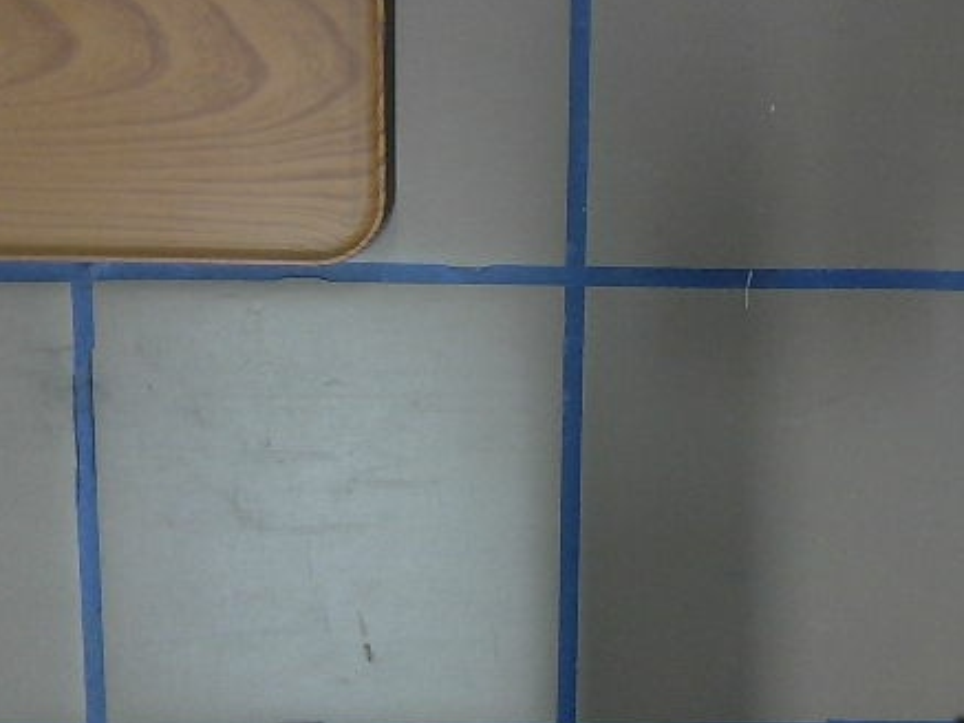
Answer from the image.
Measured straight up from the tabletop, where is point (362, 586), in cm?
approximately 0.0 cm
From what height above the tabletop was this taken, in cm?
approximately 50.8 cm
